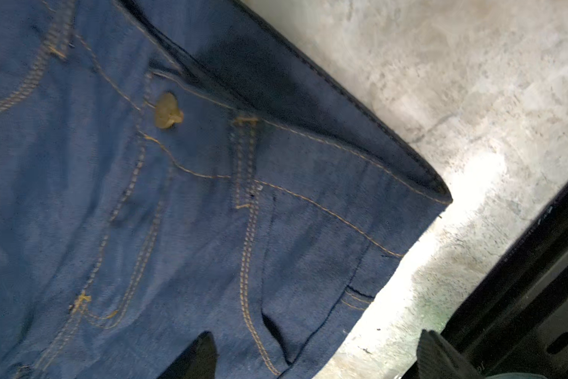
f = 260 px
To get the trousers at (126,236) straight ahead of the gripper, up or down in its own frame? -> It's down.
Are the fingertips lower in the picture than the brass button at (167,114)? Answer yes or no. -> Yes.
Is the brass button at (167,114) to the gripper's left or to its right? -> Hmm, left.
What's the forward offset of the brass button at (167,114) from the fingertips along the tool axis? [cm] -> Still 10.5 cm.
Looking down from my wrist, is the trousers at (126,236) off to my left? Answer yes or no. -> yes
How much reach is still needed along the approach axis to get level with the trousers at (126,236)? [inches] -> Approx. 3.8 in.
